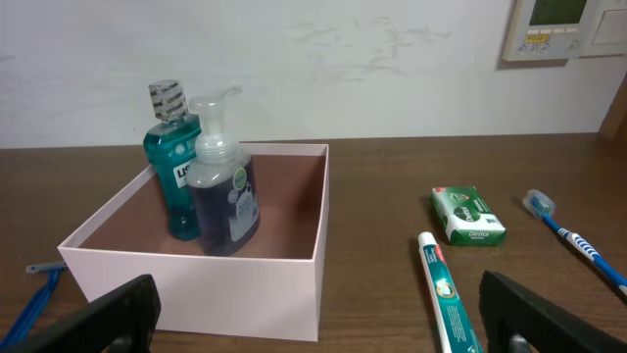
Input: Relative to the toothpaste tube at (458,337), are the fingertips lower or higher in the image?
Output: higher
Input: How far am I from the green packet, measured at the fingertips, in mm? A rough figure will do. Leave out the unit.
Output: 307
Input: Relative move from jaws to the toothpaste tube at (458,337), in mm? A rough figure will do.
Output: right: 113, then down: 143, then forward: 98
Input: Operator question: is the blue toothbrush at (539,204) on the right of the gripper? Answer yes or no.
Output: yes
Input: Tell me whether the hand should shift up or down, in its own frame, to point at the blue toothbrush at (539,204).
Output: down
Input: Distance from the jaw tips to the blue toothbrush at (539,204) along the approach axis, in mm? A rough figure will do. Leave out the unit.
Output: 270
